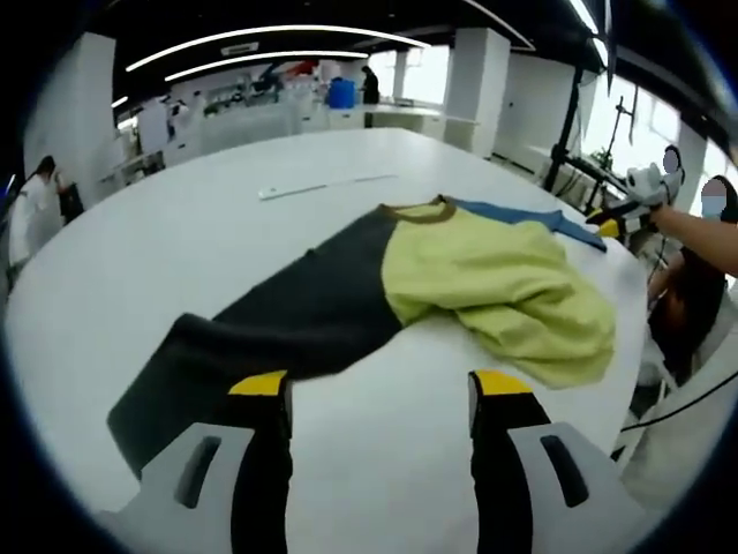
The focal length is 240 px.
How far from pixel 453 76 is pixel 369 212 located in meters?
4.637

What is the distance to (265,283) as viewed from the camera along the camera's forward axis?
0.770ft

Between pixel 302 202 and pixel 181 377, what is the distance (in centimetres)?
31.5

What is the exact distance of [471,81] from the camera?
2969mm

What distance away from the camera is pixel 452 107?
139.57 inches

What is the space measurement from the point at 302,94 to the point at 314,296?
2.367m

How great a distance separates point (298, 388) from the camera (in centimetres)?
16.1

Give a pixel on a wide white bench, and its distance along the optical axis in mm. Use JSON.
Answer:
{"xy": [172, 221], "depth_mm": 325}

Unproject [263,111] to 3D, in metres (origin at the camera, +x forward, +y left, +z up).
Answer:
(0.757, 0.468, 0.655)

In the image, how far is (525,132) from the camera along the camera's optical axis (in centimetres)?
343.7

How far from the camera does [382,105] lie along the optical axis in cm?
317.3

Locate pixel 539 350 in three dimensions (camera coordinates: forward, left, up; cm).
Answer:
(17.7, -14.4, -7.0)

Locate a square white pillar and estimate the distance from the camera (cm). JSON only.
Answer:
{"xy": [479, 88], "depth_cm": 292.6}

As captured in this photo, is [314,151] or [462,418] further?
[314,151]

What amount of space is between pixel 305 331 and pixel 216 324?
0.278ft

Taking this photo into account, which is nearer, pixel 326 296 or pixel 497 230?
pixel 326 296

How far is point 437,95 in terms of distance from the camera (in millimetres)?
3988

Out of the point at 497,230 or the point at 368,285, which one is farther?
the point at 497,230

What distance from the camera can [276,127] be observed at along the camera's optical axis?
2.673 ft
